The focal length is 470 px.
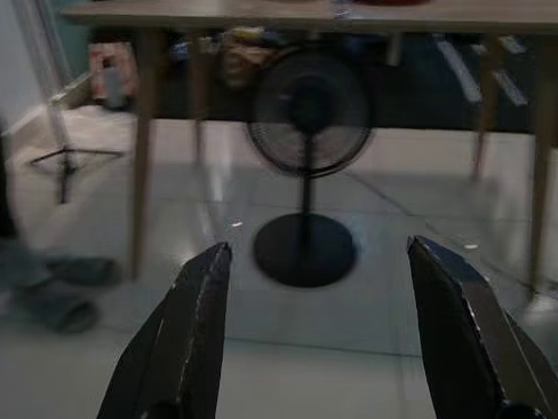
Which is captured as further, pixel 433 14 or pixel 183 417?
pixel 433 14

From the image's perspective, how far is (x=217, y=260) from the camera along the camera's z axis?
0.095m

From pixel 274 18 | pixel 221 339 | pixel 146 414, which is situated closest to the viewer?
pixel 146 414

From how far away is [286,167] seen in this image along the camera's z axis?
1072mm

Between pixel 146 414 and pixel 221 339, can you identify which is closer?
pixel 146 414

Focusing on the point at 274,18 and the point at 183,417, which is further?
the point at 274,18

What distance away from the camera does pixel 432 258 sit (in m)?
0.081

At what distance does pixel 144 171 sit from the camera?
1.076 meters

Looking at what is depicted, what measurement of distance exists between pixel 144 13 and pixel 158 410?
91.4 centimetres

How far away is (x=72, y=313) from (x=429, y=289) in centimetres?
112.9

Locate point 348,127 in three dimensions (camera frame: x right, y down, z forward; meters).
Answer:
(0.156, -0.184, 1.045)

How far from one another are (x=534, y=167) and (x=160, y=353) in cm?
117.8

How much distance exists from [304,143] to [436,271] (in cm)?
99.0

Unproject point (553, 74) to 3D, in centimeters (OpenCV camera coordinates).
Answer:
(56.9, -27.8, 94.6)

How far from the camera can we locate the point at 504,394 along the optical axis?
0.217ft

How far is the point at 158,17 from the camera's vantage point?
84.9 centimetres

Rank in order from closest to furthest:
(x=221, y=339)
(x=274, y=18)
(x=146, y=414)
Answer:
(x=146, y=414) < (x=221, y=339) < (x=274, y=18)

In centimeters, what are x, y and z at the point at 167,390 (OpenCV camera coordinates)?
(-1.6, 2.6, 6.7)

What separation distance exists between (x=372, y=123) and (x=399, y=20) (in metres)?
0.254

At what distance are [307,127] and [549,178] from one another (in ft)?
1.885

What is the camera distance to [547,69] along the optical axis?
37.14 inches

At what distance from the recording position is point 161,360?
0.072 metres

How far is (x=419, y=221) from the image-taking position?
1.387 meters
